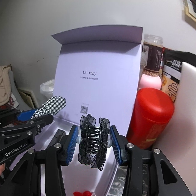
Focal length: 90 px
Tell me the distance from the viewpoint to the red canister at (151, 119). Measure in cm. 15.0 cm, roughly.
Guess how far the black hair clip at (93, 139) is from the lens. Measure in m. Estimated at 0.094 m.
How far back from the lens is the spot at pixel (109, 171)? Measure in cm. Its depth is about 17.2 cm.
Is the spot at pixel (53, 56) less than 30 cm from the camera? Nope
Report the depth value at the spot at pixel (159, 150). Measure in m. Approximately 0.061 m.
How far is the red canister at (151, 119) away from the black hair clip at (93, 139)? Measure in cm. 12.0 cm
